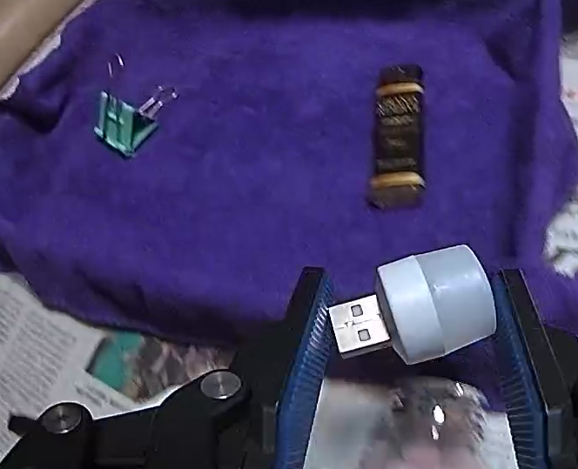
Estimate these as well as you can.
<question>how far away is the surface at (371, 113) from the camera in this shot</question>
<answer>25.5 centimetres</answer>
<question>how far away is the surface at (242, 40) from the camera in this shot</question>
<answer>32.8 centimetres</answer>
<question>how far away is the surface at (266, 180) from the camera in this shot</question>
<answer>25.3 centimetres</answer>
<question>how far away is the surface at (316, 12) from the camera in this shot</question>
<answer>30.6 centimetres</answer>
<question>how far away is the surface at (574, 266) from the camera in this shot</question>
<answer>18.3 centimetres</answer>
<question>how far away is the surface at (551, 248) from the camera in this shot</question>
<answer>19.1 centimetres</answer>
